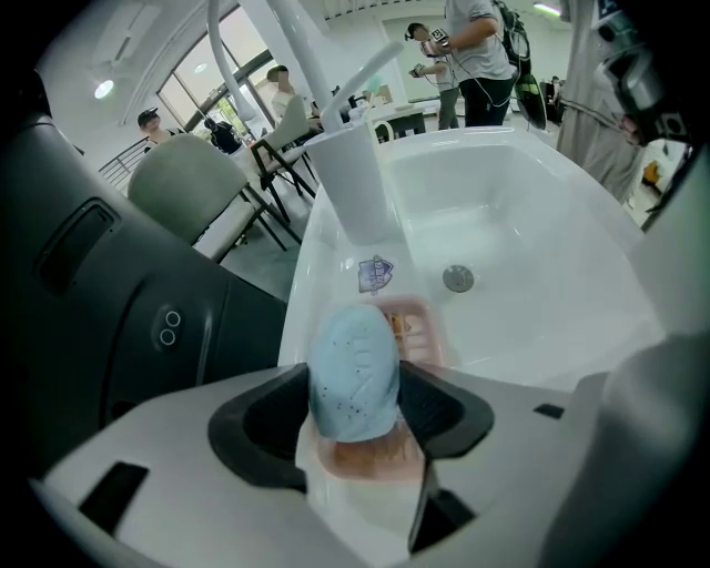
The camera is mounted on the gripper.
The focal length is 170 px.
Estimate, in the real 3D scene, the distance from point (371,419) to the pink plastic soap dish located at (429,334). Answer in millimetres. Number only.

71

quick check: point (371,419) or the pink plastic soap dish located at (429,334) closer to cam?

point (371,419)

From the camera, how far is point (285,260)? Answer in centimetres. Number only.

105.1

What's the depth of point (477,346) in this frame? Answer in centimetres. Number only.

22.1

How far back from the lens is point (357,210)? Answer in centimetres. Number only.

14.9

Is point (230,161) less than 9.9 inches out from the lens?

No.

